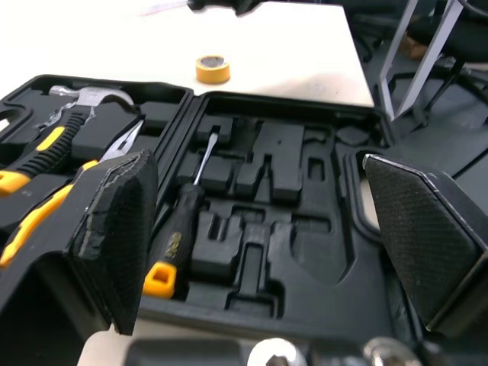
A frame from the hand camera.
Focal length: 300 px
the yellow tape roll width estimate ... 4.4 cm
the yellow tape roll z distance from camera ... 38.9 cm
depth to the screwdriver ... 19.1 cm
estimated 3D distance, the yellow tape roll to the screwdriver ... 26.9 cm
